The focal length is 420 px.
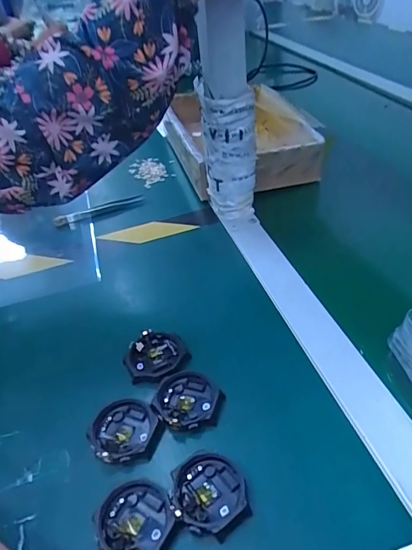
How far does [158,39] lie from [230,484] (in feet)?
1.10

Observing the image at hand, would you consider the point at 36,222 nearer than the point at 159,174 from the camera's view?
Yes

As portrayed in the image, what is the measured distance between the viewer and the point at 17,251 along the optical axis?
1065 millimetres

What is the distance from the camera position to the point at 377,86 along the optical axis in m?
0.84

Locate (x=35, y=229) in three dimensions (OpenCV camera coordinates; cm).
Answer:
(-24.3, -6.4, 60.4)

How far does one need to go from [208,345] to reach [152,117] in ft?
1.12

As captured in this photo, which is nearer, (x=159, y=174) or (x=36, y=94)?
(x=36, y=94)

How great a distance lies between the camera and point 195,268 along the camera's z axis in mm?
569

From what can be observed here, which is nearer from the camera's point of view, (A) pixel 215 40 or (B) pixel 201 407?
(B) pixel 201 407

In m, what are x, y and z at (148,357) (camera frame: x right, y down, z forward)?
(-0.052, 0.075, 0.383)

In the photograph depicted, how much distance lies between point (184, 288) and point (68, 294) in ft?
0.53

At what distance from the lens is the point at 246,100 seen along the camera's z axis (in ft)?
1.44

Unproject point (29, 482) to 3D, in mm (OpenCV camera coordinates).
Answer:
(-129, 152, 309)

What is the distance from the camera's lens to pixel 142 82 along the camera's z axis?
13.20 inches

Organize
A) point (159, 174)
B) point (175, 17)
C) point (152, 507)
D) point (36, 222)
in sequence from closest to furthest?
point (152, 507), point (175, 17), point (36, 222), point (159, 174)

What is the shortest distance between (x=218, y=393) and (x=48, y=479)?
140 millimetres

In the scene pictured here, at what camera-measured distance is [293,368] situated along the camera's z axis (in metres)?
0.61

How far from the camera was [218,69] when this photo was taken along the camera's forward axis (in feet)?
1.45

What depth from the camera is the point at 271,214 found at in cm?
61.3

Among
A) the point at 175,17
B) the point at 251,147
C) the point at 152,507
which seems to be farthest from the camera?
the point at 251,147

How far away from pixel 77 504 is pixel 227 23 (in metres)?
0.44

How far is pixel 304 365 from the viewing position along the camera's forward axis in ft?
2.00
